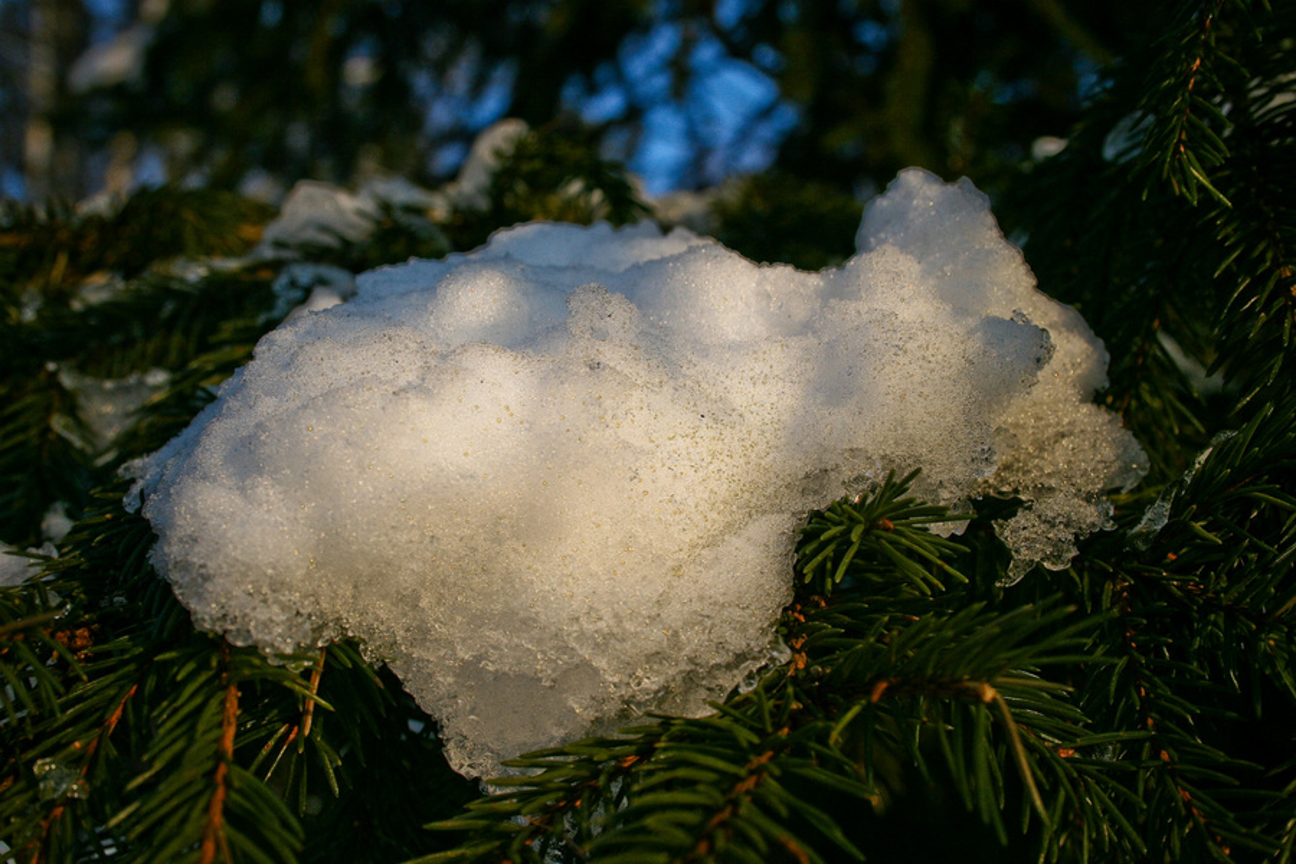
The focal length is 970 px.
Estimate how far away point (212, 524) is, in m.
0.158
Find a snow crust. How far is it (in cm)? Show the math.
Position in the image: (618, 452)
Endpoints: (157, 553), (1100, 352)
Size in the image = sqrt((1100 - 157)^2 + (553 - 352)^2) = 964 px
Real size: about 17.0 cm
Depth = focal length * real size / size in the image = 970 * 17.0 / 964 = 17.1 cm
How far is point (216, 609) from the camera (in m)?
0.152
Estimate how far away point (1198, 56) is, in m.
0.193
